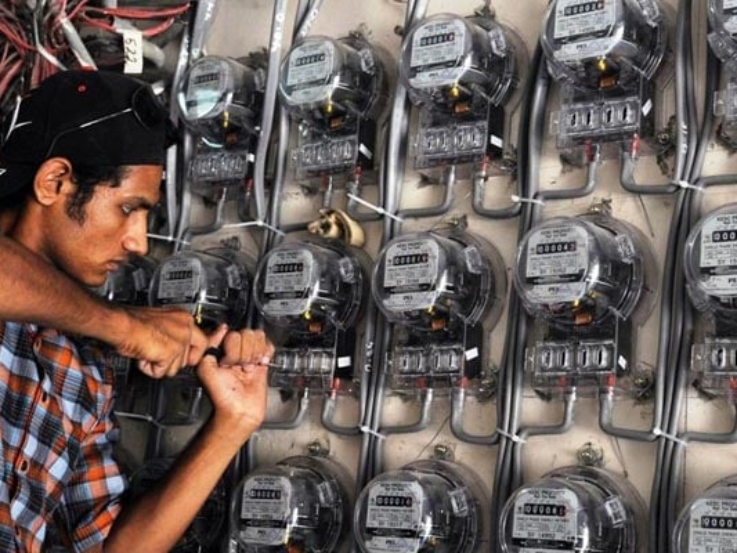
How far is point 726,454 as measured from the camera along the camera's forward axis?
158 centimetres

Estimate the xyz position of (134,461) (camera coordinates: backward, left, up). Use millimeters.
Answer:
(-2127, 419, -331)

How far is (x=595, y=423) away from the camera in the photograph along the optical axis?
5.50 feet

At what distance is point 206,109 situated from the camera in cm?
205

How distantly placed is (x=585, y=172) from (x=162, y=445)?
89 centimetres

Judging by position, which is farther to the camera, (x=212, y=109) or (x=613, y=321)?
(x=212, y=109)

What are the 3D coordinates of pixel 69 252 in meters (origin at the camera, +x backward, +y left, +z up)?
(-1.66, 0.42, 0.03)

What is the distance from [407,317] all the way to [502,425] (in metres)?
0.21

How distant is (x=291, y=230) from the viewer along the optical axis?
2029 millimetres

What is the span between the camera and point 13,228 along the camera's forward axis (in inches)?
66.1

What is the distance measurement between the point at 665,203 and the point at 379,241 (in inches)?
18.7

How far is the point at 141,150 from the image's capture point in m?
1.69

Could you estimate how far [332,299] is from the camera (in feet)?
6.15

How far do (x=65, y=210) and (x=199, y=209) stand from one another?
1.75 ft

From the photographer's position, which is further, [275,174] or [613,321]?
[275,174]

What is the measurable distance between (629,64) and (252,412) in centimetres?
74

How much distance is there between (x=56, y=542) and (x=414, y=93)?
2.89 ft

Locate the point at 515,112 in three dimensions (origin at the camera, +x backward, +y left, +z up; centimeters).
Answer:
(-184, -22, 25)

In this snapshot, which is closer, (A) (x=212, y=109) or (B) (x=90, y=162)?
(B) (x=90, y=162)

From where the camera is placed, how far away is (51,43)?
2.20 meters

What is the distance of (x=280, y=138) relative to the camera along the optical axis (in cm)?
204
